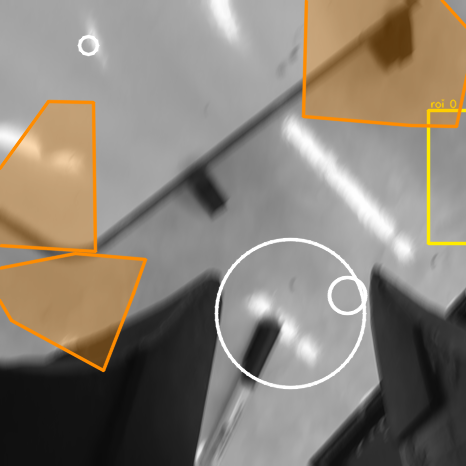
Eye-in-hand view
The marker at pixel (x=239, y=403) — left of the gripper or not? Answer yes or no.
Yes

